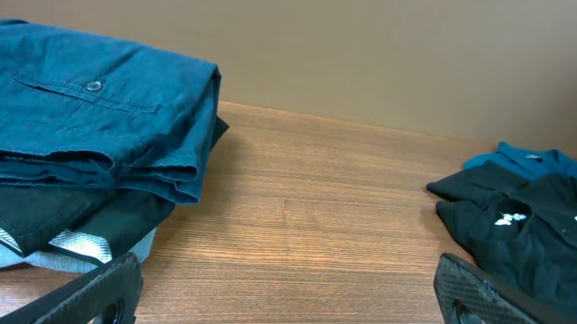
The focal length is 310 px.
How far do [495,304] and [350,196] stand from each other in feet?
1.156

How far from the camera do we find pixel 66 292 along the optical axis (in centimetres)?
6.8

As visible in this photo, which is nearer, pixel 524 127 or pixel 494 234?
pixel 494 234

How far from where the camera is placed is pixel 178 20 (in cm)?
50.4

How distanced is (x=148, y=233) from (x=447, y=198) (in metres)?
0.410

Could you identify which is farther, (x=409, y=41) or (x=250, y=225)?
(x=409, y=41)

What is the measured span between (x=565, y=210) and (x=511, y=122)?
294 mm

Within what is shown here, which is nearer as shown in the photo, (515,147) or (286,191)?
(286,191)

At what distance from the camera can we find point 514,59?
1.960 ft

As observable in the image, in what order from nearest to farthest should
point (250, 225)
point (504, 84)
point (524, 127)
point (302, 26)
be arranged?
point (250, 225) → point (302, 26) → point (504, 84) → point (524, 127)

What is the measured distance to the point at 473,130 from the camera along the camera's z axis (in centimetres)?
68.8

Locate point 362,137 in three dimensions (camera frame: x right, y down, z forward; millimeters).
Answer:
(142, -48, 587)

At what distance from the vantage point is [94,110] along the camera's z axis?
28.7 centimetres

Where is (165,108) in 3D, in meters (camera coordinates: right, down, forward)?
(-0.121, -0.053, 0.299)

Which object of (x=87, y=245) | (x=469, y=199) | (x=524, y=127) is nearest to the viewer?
(x=87, y=245)

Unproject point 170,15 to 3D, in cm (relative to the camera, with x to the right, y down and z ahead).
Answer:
(-19.4, -24.2, 49.9)

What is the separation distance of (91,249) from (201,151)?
0.118 metres

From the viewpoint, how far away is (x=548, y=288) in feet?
1.017

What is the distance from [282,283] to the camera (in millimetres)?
280

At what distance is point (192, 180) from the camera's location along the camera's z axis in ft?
0.877

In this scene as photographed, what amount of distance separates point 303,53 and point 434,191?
32.7cm

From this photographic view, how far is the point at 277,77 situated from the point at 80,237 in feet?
1.434

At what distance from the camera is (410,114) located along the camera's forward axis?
650 mm
